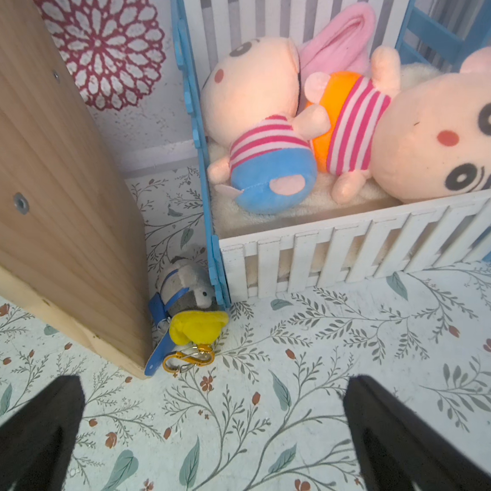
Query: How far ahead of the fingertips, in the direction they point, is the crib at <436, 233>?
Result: 0.163 metres
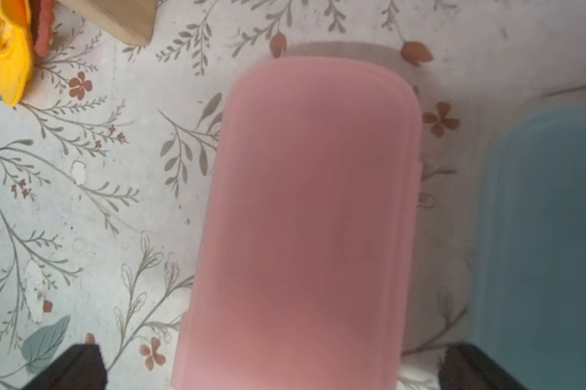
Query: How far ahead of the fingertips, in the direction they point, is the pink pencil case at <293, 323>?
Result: 0.039 metres
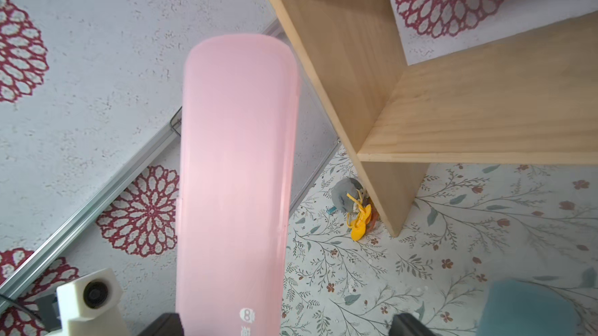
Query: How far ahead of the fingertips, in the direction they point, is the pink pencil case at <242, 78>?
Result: 0.089 metres
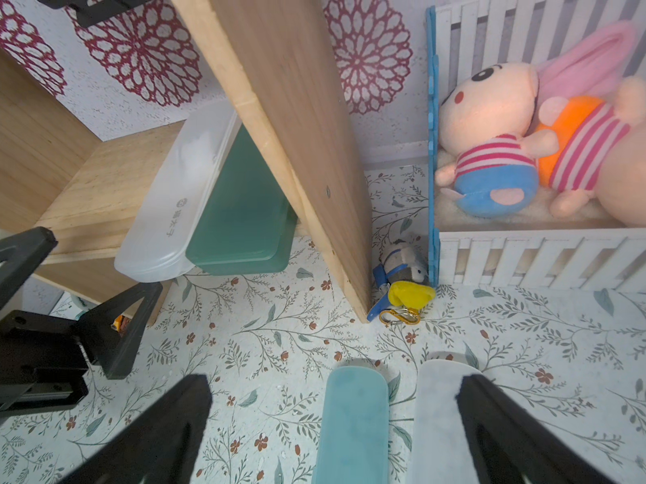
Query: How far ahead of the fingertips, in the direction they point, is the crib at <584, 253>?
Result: 0.172 metres
